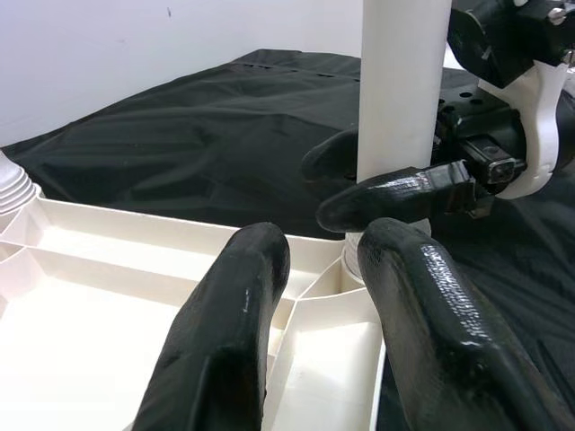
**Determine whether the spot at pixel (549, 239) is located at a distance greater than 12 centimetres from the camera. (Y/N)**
Y

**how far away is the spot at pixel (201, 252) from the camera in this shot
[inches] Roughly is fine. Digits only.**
11

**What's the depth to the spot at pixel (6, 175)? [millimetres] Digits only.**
265

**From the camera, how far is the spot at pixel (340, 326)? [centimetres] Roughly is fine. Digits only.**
22

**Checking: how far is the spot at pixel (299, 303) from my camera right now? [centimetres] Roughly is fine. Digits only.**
21

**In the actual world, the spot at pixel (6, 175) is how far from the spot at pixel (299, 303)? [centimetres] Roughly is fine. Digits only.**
23

